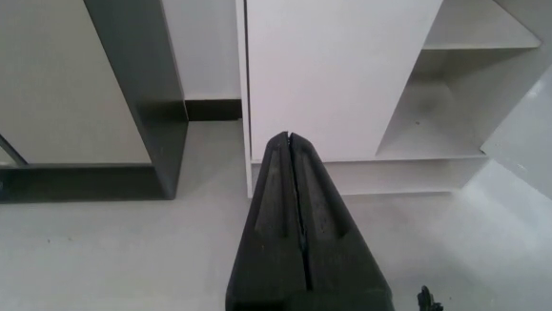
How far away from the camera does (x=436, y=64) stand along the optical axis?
67.6cm

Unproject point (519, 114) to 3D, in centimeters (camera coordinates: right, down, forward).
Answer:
(37.3, -6.4, 49.2)

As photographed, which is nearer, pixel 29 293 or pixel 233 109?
pixel 29 293

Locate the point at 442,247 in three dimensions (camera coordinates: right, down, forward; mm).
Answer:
(310, 171, 591)

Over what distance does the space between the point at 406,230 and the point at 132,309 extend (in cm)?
50.8

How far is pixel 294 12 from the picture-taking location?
346 mm

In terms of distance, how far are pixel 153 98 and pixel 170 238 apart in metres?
0.26

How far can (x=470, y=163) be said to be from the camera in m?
0.60

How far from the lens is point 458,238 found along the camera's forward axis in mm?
606

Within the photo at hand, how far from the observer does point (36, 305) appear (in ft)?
1.60

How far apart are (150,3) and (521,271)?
0.79m

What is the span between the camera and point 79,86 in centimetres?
39.8

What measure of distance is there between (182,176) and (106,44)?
35.4 centimetres

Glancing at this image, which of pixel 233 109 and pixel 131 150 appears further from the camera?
pixel 233 109

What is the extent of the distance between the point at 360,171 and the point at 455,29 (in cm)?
29.7

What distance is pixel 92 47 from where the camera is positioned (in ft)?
1.18

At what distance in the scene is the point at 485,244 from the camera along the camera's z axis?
0.60m

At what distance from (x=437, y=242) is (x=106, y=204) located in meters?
0.65

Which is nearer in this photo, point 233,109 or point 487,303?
point 487,303

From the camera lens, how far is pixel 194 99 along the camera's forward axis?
72.8cm

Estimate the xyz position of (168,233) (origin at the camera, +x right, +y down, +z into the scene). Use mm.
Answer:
(-204, 146, 580)
